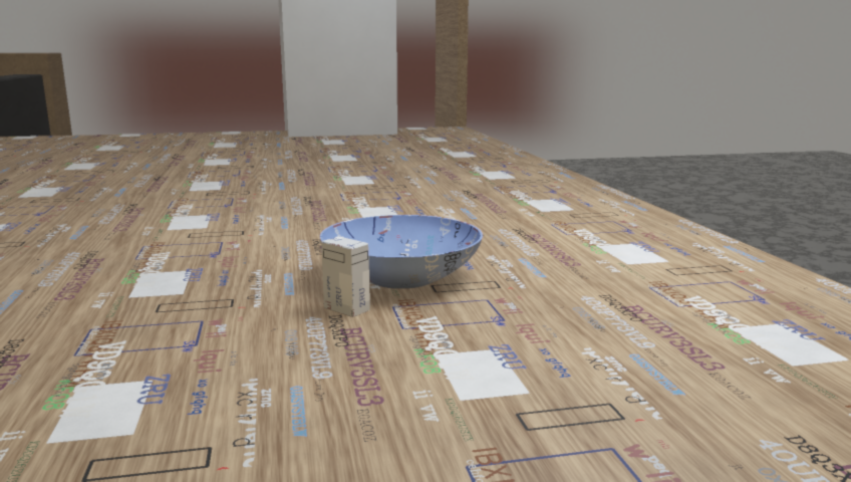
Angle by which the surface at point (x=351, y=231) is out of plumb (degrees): 29 deg
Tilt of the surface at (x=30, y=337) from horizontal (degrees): 0 deg
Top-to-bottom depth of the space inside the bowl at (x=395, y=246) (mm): 36 millimeters
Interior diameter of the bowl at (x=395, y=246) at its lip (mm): 136 millimeters
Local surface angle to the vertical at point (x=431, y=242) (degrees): 48 deg
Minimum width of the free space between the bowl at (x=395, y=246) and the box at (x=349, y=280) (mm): 6 millimeters
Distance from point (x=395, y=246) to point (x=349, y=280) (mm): 145 millimeters
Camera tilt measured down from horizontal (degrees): 16 deg
